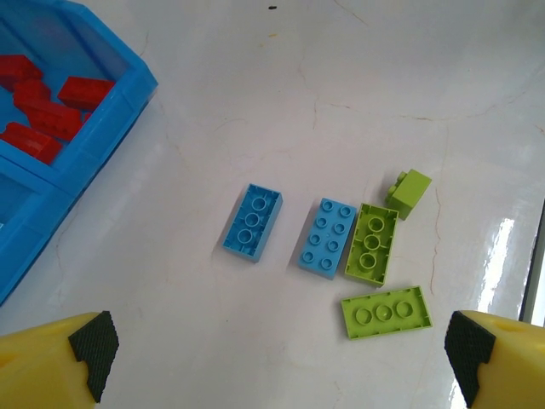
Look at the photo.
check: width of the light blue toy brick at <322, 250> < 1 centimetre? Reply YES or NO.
NO
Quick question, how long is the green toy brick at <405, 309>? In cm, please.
6.4 centimetres
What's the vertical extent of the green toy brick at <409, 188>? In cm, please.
3.1 centimetres
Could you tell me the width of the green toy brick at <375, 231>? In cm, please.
3.1 centimetres
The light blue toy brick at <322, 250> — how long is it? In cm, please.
6.4 centimetres
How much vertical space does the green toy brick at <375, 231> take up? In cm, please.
2.2 centimetres
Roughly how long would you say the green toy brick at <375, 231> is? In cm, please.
6.2 centimetres
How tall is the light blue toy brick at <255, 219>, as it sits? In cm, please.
2.2 centimetres
